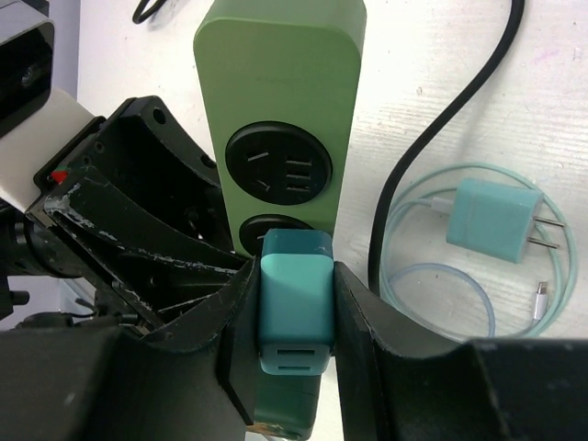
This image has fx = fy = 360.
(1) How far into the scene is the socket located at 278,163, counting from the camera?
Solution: 12.1 cm
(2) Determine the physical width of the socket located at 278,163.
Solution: 3.5 cm
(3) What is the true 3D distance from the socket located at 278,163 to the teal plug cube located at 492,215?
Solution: 14.5 cm
